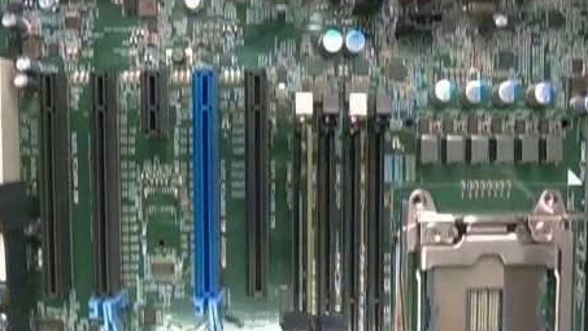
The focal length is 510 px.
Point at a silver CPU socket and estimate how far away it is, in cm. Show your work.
Pixel: (495, 273)
Edges: (415, 299), (571, 296)
Span in pixels = sqrt((571 - 415)^2 + (299 - 296)^2) = 156 px
Real span: about 6.8 cm
Distance from the camera = focal length * real span / span in pixels = 510 * 6.8 / 156 = 22.2 cm
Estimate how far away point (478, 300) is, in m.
0.214
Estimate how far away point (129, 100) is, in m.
0.209
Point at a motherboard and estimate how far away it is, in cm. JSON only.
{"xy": [240, 149], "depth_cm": 21.1}
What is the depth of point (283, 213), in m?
0.213
